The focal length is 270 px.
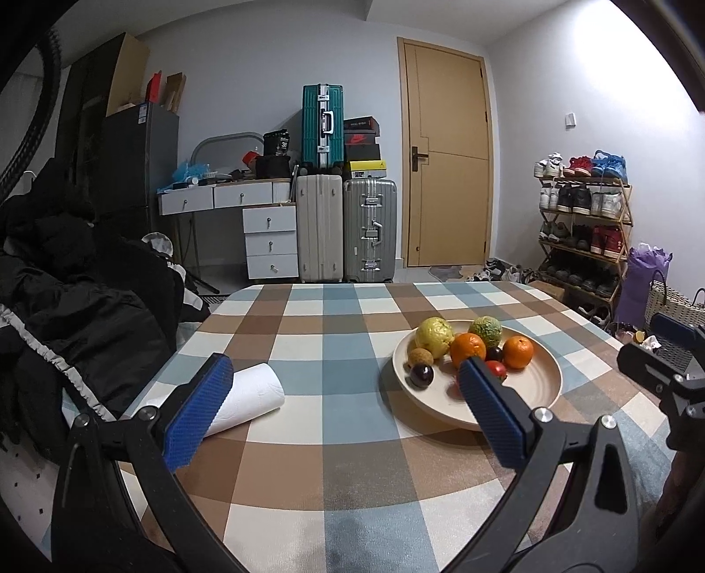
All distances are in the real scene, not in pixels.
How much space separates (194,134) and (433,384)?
2512mm

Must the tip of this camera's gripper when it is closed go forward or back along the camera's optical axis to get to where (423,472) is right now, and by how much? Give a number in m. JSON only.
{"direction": "forward", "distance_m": 0.028}

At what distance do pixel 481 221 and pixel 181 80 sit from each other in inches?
124.97

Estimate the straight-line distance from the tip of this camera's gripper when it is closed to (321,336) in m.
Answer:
0.246

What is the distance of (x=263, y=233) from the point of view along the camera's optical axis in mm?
1705

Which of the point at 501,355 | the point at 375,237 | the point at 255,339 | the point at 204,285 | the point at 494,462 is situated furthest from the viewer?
the point at 204,285

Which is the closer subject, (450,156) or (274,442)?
(274,442)

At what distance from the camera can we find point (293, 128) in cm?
195.6

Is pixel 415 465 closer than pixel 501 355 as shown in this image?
Yes

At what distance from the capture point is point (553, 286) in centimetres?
131.2

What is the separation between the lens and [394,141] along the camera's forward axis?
81.78 inches

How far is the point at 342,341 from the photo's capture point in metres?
0.358

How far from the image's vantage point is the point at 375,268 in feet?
5.956

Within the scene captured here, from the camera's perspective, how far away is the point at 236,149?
1908 millimetres

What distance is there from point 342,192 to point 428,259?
3.766 ft

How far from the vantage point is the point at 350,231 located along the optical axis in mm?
1751

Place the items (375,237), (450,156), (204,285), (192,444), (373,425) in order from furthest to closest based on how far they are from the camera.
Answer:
(450,156), (204,285), (375,237), (373,425), (192,444)

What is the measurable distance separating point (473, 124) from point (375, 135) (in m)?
1.155

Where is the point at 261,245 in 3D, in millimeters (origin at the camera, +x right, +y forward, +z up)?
(-555, 1729, 211)

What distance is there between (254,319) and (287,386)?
0.592 feet

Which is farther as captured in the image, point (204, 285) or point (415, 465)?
point (204, 285)

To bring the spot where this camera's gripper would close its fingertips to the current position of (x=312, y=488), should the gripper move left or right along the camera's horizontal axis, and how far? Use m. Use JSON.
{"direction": "left", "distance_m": 0.023}

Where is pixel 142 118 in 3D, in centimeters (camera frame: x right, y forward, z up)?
(-146.7, 128.1, 114.9)

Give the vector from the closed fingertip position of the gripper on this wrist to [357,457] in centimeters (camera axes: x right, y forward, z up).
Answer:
(1.0, 4.7, -10.7)

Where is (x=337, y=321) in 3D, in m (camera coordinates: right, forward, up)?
(-0.012, 0.412, -0.069)

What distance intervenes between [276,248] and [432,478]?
1713mm

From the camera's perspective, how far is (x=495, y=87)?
6.377 ft
